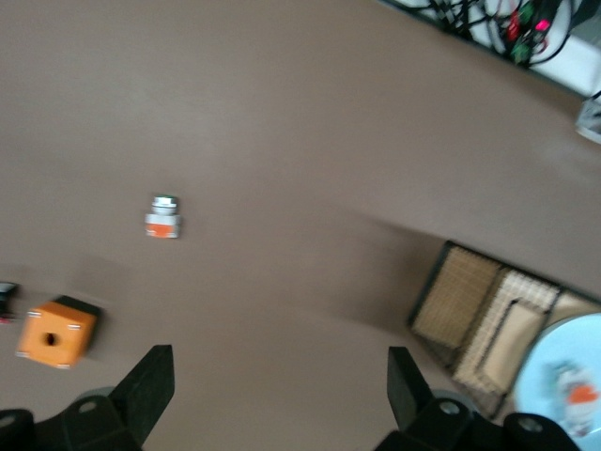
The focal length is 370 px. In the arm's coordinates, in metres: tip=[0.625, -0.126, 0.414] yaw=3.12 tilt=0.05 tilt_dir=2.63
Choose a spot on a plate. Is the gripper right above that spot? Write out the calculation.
Plate: pixel (554, 371)
Spot straight below the gripper: (285, 239)
Gap right in the picture ≈ 0.329 m
Gap up in the picture ≈ -0.149 m
Picture right, in the arm's axes = (cos(yaw), sin(yaw)) = (cos(3.12), sin(3.12)) = (-1.000, 0.022)
Picture up, in the arm's axes = (-sin(yaw), cos(yaw)) = (-0.022, -1.000)
Move = gap right × picture right + gap up × picture up = 0.329 × (-1.000, 0.022) + (-0.149) × (-0.022, -1.000) = (-0.326, 0.156) m
Target = tip + move = (0.625, -0.126) + (-0.326, 0.156) = (0.299, 0.030) m
Length of the move = √((-0.326)² + 0.156²) = 0.361 m
Lined up (within 0.02 m)? 0.361 ≥ 0.02, so no
